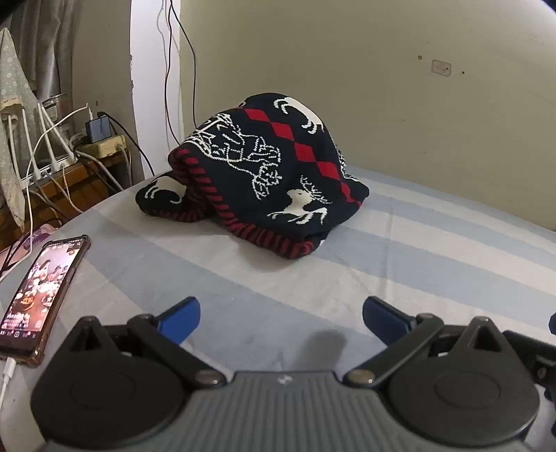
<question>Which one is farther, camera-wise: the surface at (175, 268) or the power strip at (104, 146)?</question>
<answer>power strip at (104, 146)</answer>
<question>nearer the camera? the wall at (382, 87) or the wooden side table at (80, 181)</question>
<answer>wall</answer>
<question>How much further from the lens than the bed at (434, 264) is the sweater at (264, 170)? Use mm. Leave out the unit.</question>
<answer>40</answer>
